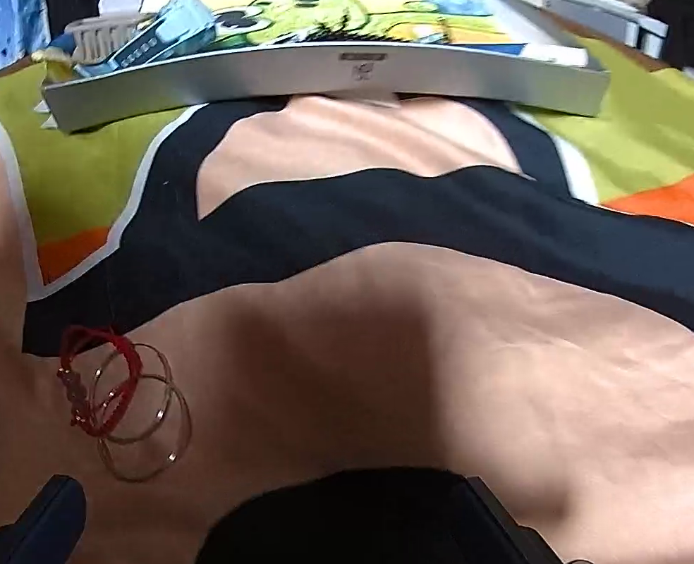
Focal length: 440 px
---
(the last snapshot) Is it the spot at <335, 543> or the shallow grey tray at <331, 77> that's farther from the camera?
shallow grey tray at <331, 77>
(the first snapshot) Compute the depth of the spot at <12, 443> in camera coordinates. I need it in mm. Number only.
129
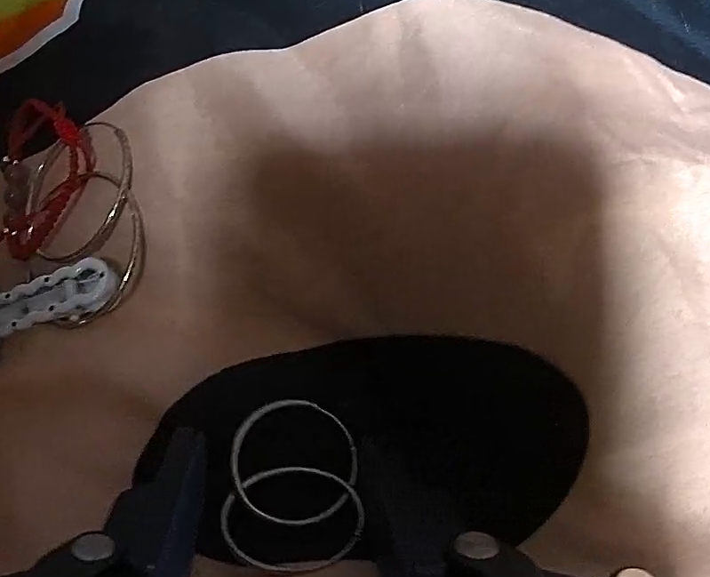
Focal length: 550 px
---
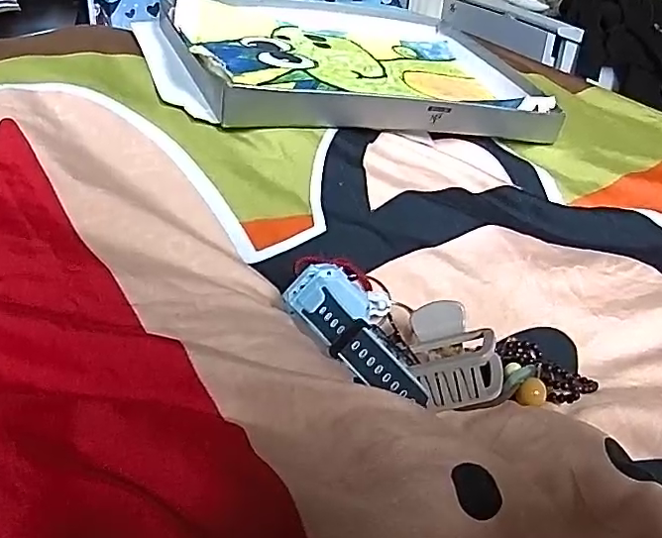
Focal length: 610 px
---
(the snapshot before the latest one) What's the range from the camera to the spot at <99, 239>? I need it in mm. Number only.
138
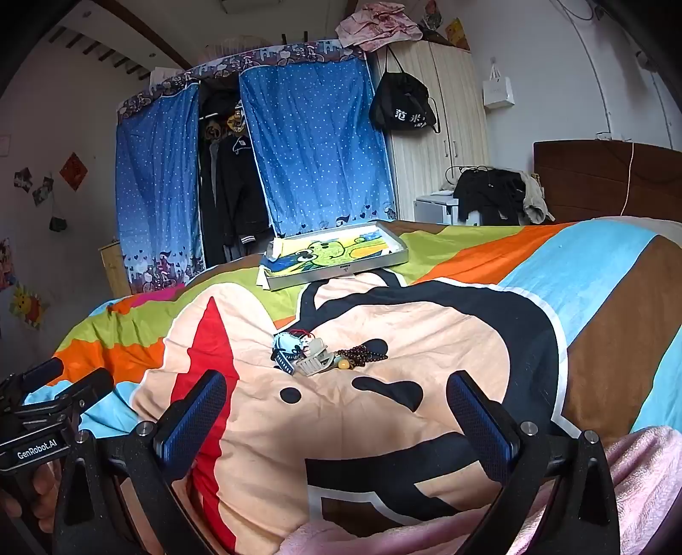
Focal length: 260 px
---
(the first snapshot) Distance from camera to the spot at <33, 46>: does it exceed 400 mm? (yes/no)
yes
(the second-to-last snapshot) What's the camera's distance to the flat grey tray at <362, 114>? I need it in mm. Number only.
471
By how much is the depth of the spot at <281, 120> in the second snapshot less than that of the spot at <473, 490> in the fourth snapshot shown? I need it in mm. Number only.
43
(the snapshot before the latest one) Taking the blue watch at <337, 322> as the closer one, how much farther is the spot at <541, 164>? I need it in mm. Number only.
251
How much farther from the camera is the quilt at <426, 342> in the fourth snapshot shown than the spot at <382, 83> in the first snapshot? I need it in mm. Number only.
178
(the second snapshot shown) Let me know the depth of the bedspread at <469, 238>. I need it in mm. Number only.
115
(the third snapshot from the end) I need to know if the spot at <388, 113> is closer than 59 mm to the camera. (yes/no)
no
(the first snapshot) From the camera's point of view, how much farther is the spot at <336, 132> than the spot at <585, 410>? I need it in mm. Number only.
91
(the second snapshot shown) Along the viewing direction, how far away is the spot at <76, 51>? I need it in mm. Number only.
152
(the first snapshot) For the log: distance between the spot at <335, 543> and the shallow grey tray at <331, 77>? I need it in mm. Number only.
220
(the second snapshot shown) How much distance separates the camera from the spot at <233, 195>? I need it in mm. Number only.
133
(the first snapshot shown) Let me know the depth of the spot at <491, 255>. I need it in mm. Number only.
178
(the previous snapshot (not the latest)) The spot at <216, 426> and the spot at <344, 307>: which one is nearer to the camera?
spot at <216, 426>
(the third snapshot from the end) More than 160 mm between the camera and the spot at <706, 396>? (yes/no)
no
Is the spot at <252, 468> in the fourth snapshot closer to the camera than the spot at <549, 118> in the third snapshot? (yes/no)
yes
